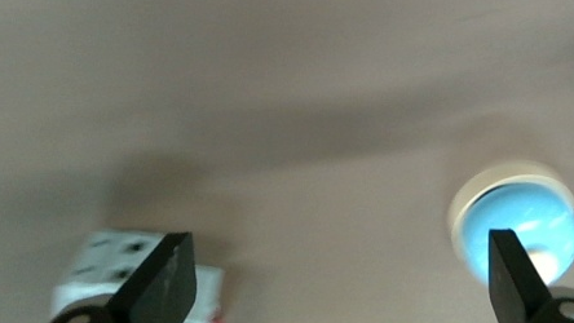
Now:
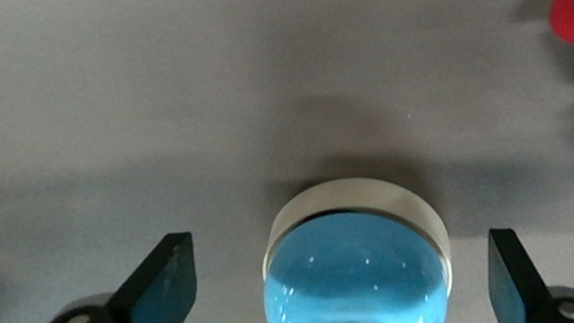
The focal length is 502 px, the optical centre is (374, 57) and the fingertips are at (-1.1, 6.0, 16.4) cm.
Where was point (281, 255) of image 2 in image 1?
[472, 215]
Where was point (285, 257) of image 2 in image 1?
[476, 216]
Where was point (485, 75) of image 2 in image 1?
out of view
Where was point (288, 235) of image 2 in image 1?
[477, 203]
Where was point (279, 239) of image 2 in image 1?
[466, 208]
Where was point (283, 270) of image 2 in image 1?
[477, 223]
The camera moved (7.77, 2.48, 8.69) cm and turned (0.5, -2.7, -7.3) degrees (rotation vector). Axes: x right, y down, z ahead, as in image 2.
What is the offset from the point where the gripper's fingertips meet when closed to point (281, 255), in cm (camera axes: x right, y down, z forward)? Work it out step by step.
Same point in image 1: (472, 215)
Lens distortion: small
Corrected for the turn = (472, 215) rotated by (-0.5, 2.7, 7.3) degrees = (476, 234)
Shift in x = 476 - 281 = 195 px
Pixels from centre = 476 - 374 = 102 px
Depth = (focal length * move right - pixels from centre * move ahead) / shift = (502 * 7.77 - 102 * 8.69) / 195 = (3900.54 - 886.38) / 195 = 3014.16 / 195 = 15.5 cm
Right of the camera = (x - centre x) * depth / focal length = (281 - 374) * 15.5 / 502 = -2.9 cm
Down from the camera = (y - centre y) * depth / focal length = (255 - 57) * 15.5 / 502 = 6.1 cm
From the fingertips = (right, down, depth) - fingertips = (-2.9, 6.1, 15.5) - (-1.1, 6.0, 16.4) = (-1.8, 0.1, -0.9) cm
Would the fingertips close on that exact spot? yes
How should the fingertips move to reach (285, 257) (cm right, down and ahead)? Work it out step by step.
Same point in image 1: (476, 216)
Lens distortion: small
Corrected for the turn = (476, 216) rotated by (-0.5, 2.7, 7.3) degrees = (479, 236)
Shift in x = 479 - 285 = 194 px
Pixels from centre = 479 - 374 = 105 px
Depth = (focal length * move right - pixels from centre * move ahead) / shift = (502 * 7.77 - 105 * 8.69) / 194 = (3900.54 - 912.45) / 194 = 2988.09 / 194 = 15.4 cm
Right of the camera = (x - centre x) * depth / focal length = (285 - 374) * 15.4 / 502 = -2.7 cm
Down from the camera = (y - centre y) * depth / focal length = (257 - 57) * 15.4 / 502 = 6.1 cm
From the fingertips = (right, down, depth) - fingertips = (-2.7, 6.1, 15.4) - (-1.1, 6.0, 16.4) = (-1.6, 0.1, -1.0) cm
Would the fingertips close on that exact spot? yes
